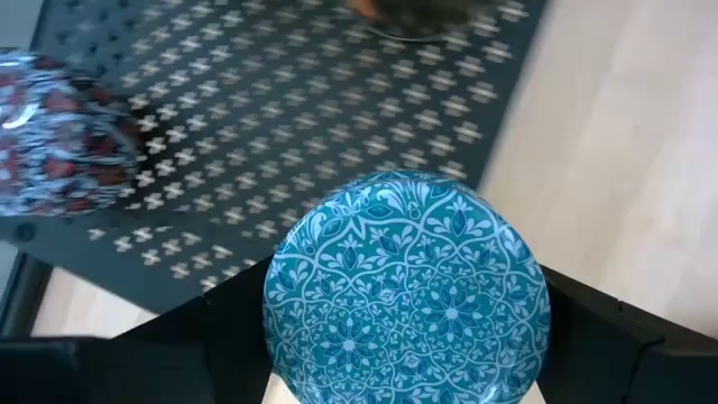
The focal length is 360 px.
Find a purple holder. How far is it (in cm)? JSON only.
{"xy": [51, 134], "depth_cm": 13.0}
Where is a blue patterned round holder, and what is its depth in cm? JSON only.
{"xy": [406, 293], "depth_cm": 7.2}
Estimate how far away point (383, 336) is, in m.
0.074
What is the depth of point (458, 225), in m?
0.069
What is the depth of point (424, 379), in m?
0.075
